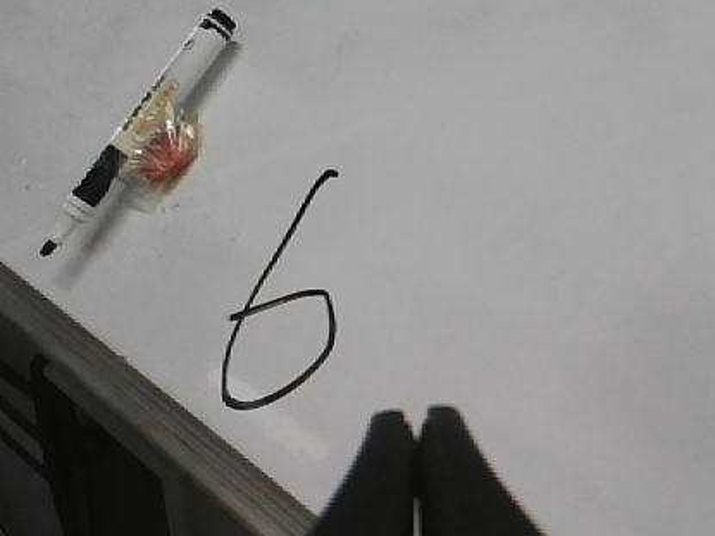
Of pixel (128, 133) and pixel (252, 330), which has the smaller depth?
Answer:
pixel (252, 330)
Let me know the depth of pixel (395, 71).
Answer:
about 14.7 inches
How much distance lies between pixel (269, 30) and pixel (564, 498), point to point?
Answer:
about 10.6 inches
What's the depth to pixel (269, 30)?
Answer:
about 16.6 inches
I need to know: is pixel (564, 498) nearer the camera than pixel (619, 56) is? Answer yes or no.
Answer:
yes
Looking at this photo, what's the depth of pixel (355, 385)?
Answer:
about 12.8 inches
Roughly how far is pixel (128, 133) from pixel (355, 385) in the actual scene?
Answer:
about 6.9 inches
